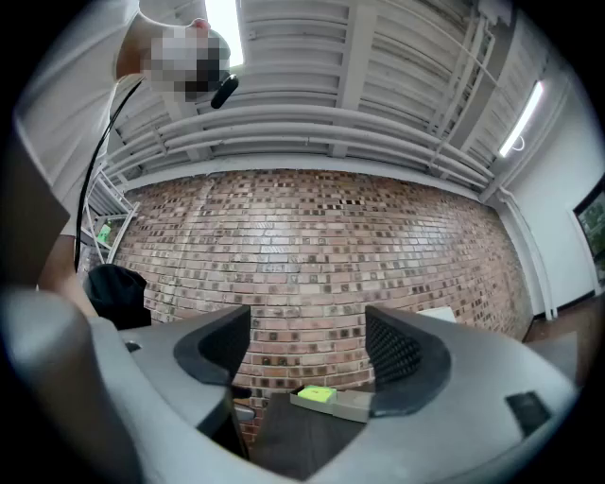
Q1. What is the distance between the camera and the spot at x=302, y=153?
A. 1.506 m
B. 1.057 m
A1. A

Q2. For the spot at x=342, y=127 and the spot at x=304, y=281, how much farther from the camera is the first?
A. 0.161 m
B. 0.281 m
A2. B

Q3. Length of the straight line joining the spot at x=264, y=191 and the spot at x=390, y=127?
A. 2.436 m
B. 1.328 m
A3. B

Q4. What's the spatial distance between the spot at x=304, y=281 and the spot at x=175, y=187?
A. 0.154 m
B. 0.723 m
C. 0.333 m
D. 1.570 m
A4. D

Q5. Range to the spot at x=264, y=191?
A. 0.664 m
B. 1.849 m
C. 0.398 m
D. 1.108 m
A5. D

